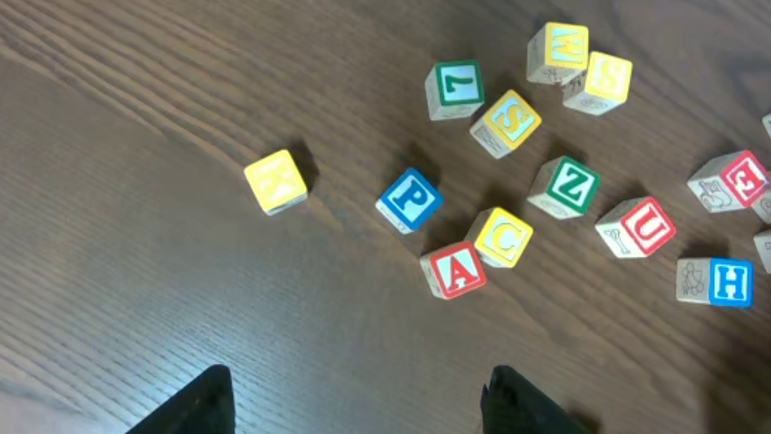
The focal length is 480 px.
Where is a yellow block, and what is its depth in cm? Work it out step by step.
Location: (274, 179)
Endpoints: (264, 157), (288, 205)
Apparent size = √((288 − 264)² + (205 − 157)²) = 54 px
Physical size ≈ 3.4 cm
Distance from the camera = focal length × physical size / apparent size = 480 × 3.4 / 54 = 30.2 cm
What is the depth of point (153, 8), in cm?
33.8
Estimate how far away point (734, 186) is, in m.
0.33
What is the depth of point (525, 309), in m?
0.34
